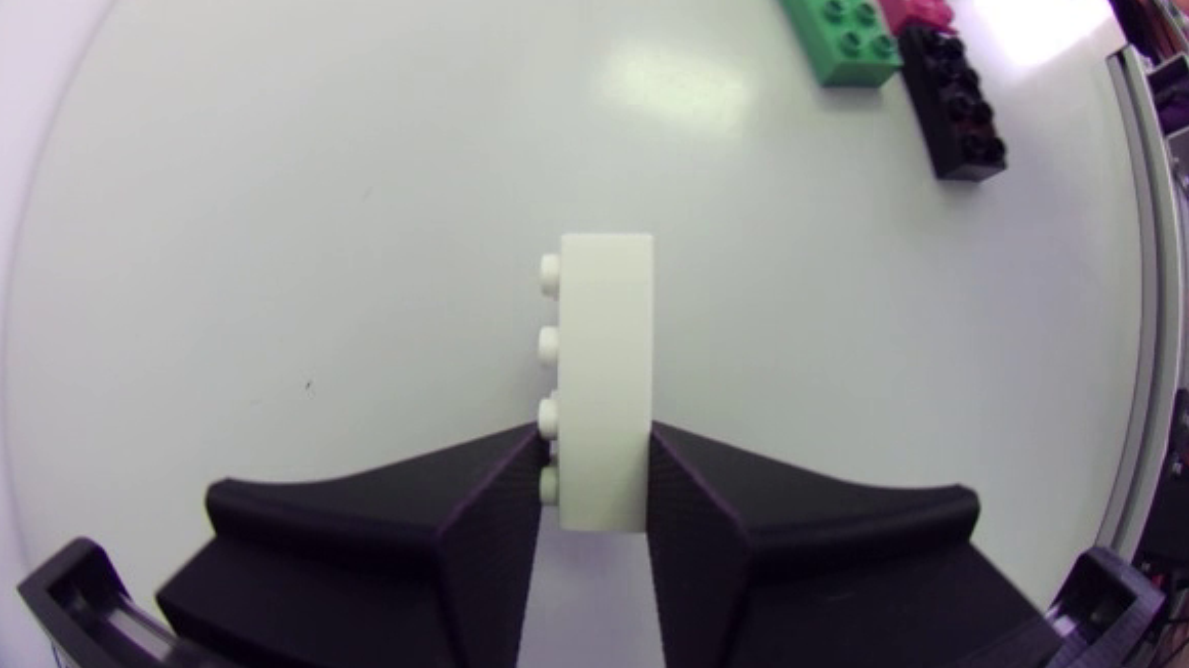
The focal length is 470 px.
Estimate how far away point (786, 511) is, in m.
0.052
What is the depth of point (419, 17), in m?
0.154
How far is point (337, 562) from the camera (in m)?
0.042
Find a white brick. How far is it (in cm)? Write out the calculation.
Pixel: (609, 373)
Edge pixels: (556, 383), (652, 383)
Size in the image = 652 − 556 = 96 px
Actual size ≈ 2.3 cm
Distance = focal length × actual size / size in the image = 470 × 2.3 / 96 = 11.3 cm
